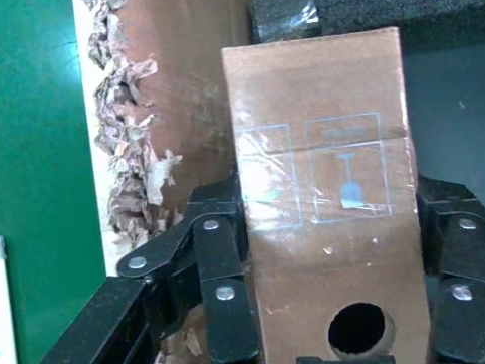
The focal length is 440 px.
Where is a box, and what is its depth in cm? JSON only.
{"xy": [324, 199], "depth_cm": 13.9}
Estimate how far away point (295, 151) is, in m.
0.139
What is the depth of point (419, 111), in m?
0.331
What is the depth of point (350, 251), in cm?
13.9
